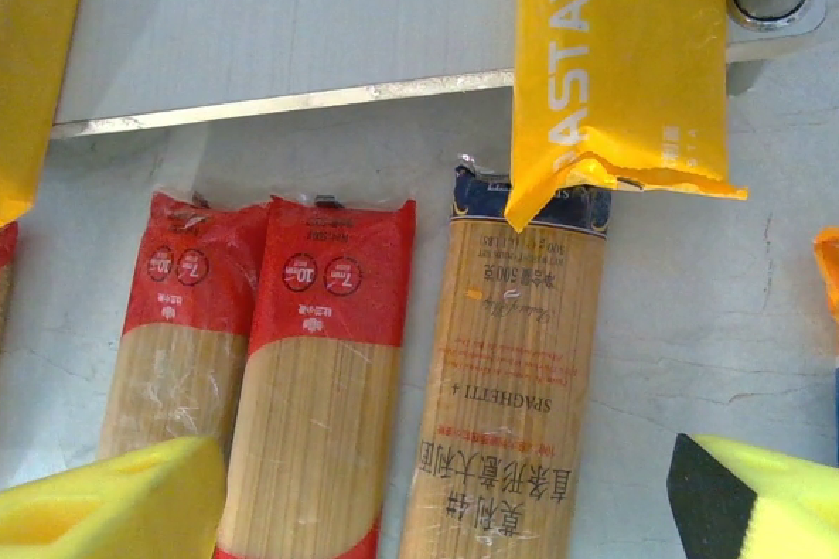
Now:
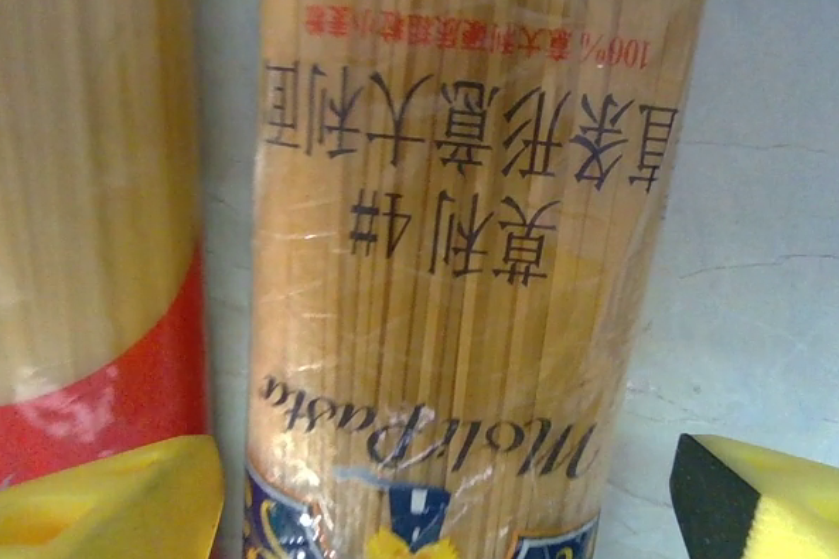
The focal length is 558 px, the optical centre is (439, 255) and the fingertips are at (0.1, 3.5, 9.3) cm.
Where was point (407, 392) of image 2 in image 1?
out of view
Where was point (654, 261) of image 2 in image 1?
[573, 534]
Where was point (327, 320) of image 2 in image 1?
[434, 543]
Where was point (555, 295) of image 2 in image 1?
[523, 542]
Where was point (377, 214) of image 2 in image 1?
[456, 501]
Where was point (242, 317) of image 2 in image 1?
[393, 543]
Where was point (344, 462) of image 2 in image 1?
out of view
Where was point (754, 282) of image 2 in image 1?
[631, 551]
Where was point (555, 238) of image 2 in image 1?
[522, 518]
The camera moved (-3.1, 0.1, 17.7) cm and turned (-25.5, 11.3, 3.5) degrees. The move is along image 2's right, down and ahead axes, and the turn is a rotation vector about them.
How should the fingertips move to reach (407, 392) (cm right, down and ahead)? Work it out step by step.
Match in image 1: out of view, so can't triangulate
Estimated depth ≈ 10.0 cm
Right of the camera = (x − centre x) × depth ÷ focal length = (407 − 439) × 10.0 ÷ 558 = -0.6 cm
Down from the camera = (y − centre y) × depth ÷ focal length = (392 − 255) × 10.0 ÷ 558 = 2.5 cm
Offset = (right, down, depth) − fingertips = (-0.6, 2.5, 10.0) − (0.1, 3.5, 9.3) = (-0.7, -1.0, 0.7) cm
Is that point where the fingertips would close? maybe
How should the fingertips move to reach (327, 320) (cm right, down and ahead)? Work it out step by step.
Match in image 1: (434, 543)
Lens distortion: too large to triangulate
Estimated depth ≈ 9.9 cm
Right of the camera = (x − centre x) × depth ÷ focal length = (327 − 439) × 9.9 ÷ 558 = -2.0 cm
Down from the camera = (y − centre y) × depth ÷ focal length = (320 − 255) × 9.9 ÷ 558 = 1.2 cm
Offset = (right, down, depth) − fingertips = (-2.0, 1.2, 9.9) − (0.1, 3.5, 9.3) = (-2.1, -2.3, 0.6) cm
Is that point where the fingertips would close? no
